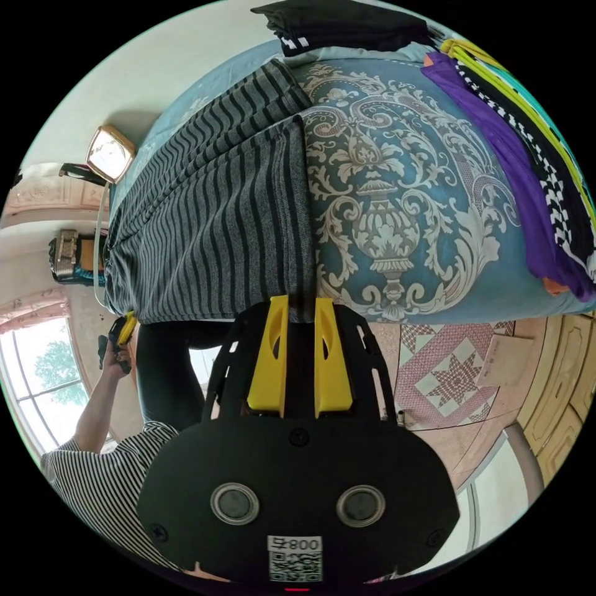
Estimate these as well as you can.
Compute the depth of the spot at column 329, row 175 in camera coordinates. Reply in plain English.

The spot at column 329, row 175 has a depth from the camera of 15.8 centimetres.

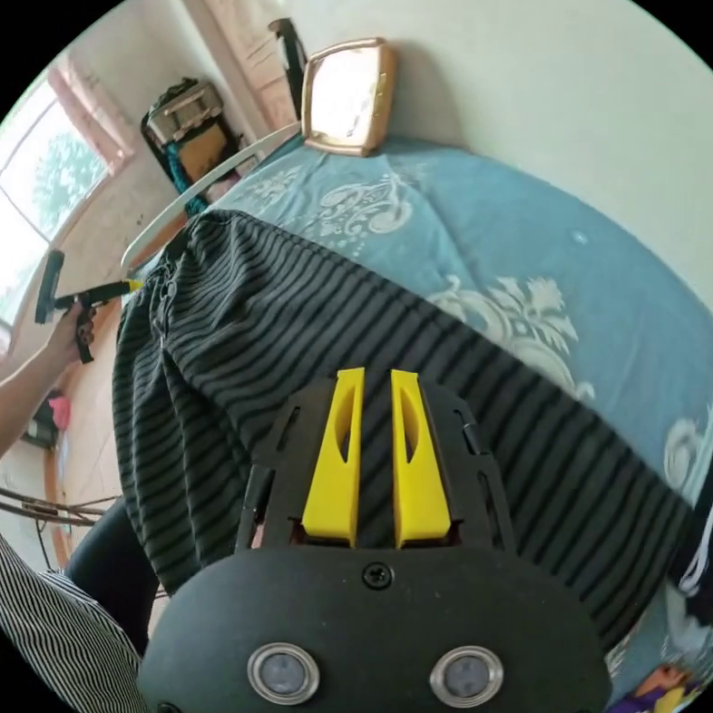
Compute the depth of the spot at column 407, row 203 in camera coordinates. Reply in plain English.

The spot at column 407, row 203 has a depth from the camera of 38.1 centimetres.

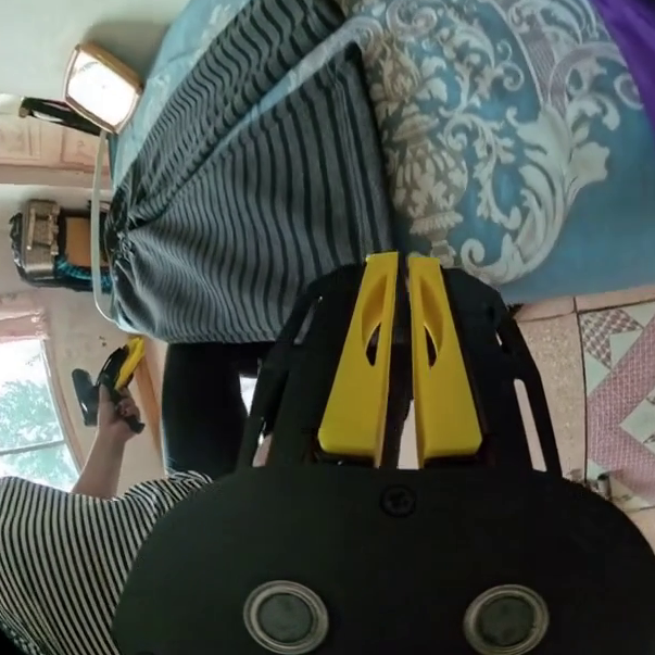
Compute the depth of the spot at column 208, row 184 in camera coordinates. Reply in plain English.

The spot at column 208, row 184 has a depth from the camera of 39.1 centimetres.

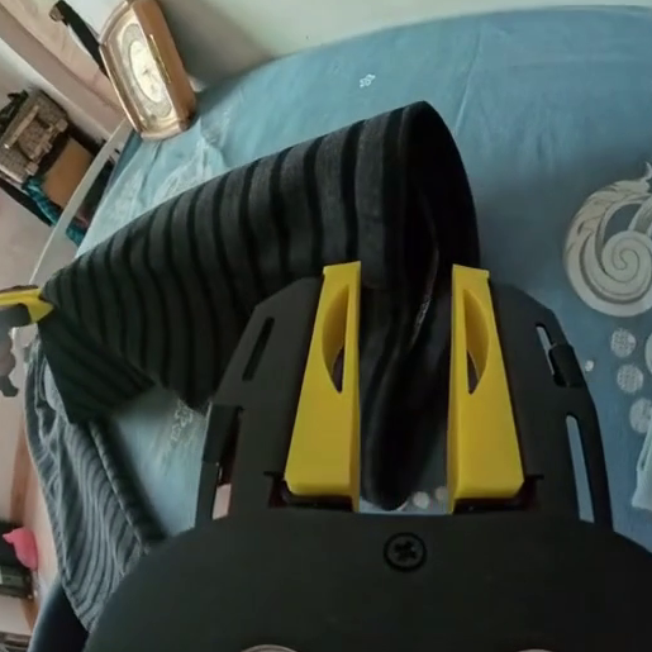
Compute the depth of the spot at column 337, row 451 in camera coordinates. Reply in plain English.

The spot at column 337, row 451 has a depth from the camera of 6.9 centimetres.

